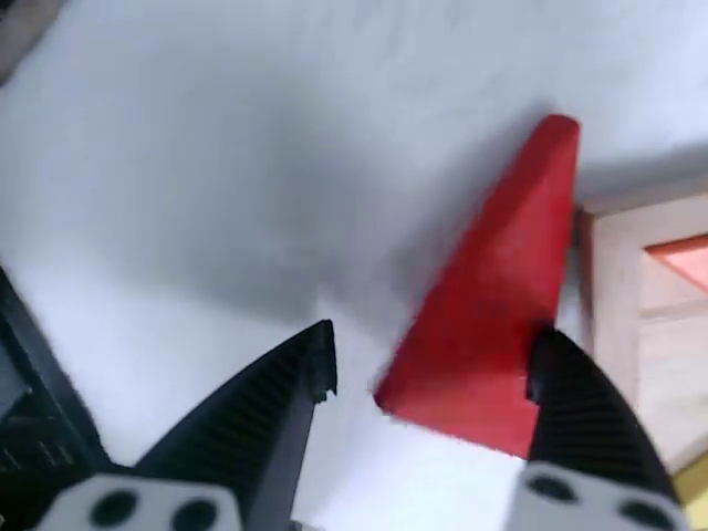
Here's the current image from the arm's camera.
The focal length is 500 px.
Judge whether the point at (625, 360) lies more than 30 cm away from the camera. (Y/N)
N
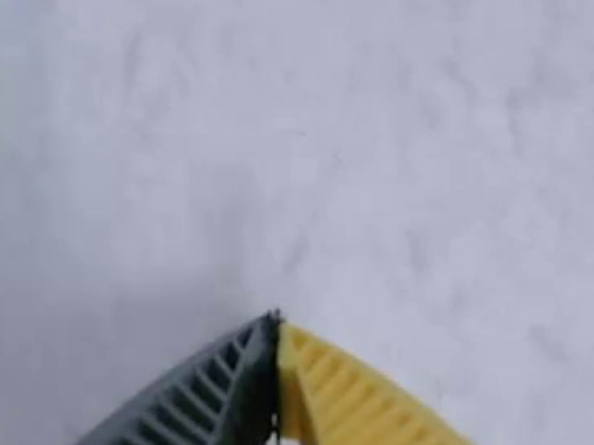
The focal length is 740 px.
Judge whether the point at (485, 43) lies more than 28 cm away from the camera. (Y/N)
N
